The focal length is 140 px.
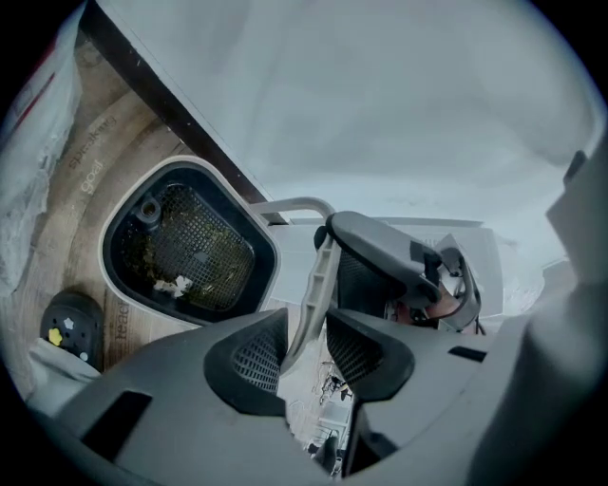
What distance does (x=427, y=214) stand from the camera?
0.342 meters

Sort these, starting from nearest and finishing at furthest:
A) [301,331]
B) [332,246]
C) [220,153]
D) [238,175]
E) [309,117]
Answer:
[301,331]
[332,246]
[309,117]
[220,153]
[238,175]

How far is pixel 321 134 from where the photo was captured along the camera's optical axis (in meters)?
0.214

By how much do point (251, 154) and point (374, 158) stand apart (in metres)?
0.252

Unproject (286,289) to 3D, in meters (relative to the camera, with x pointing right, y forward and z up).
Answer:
(-0.059, 0.445, -0.153)

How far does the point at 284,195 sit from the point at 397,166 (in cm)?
28.5

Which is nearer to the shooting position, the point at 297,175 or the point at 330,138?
the point at 330,138

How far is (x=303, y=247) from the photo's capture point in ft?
1.584

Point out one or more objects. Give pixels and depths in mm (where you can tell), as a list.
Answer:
- black shoe [71,327]
- dark baseboard [172,124]
- white handle [315,286]: 98 mm
- white wall [380,96]

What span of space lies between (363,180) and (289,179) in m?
0.173

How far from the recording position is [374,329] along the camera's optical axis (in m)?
0.061

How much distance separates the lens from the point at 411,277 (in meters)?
0.101

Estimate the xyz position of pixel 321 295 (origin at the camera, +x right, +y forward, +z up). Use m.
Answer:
(0.011, 0.092, -0.036)

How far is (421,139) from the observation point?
172 mm

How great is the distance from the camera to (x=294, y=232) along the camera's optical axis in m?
0.509

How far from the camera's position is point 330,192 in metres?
0.350

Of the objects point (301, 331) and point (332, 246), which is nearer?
point (301, 331)

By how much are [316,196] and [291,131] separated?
0.589 feet
